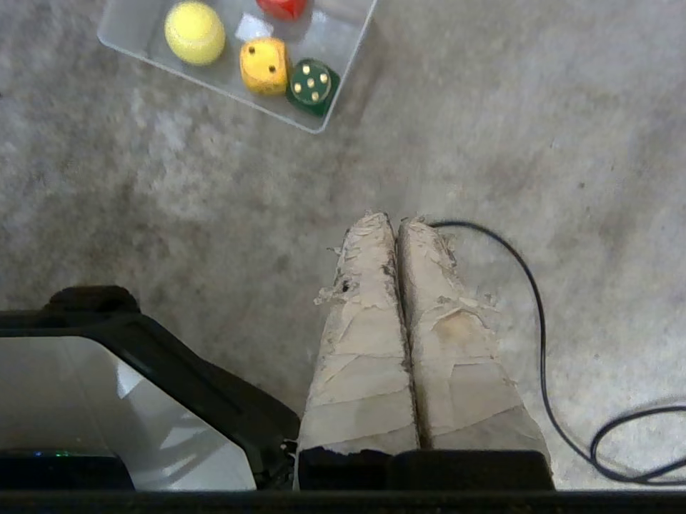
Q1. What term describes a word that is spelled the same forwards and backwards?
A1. A palindrome

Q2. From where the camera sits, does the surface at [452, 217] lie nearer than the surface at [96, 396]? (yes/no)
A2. No.

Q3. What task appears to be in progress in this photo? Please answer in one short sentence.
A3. The gripper appears to be positioned to pick up or place items at a container on the floor.

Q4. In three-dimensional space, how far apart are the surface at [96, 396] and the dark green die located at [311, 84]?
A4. 37 centimeters.

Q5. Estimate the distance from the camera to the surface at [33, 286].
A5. 61 centimeters.

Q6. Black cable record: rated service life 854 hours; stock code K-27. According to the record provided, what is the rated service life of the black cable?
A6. 854 hours

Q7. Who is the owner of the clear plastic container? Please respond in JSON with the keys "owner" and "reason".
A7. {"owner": null, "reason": "The photo does not show who owns the container."}

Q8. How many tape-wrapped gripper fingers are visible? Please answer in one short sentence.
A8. Two tape-wrapped gripper fingers are visible.

